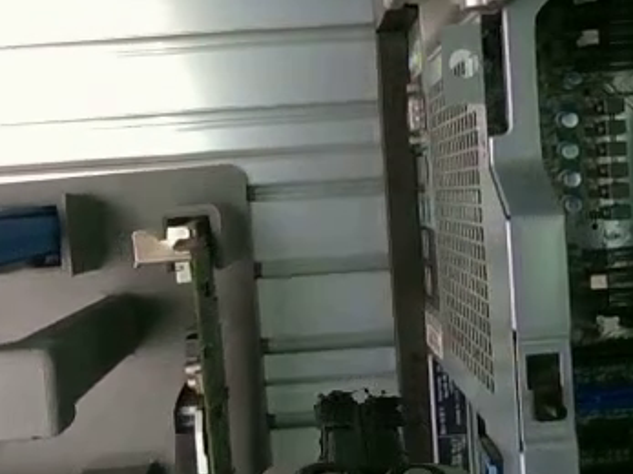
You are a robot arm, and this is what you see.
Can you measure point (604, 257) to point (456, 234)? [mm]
121 mm
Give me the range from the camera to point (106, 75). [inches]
14.4 in
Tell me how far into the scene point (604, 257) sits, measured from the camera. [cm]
35.3 cm
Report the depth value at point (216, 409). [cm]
30.8 cm
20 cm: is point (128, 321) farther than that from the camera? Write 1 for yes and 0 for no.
1
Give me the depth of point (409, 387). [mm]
361 mm
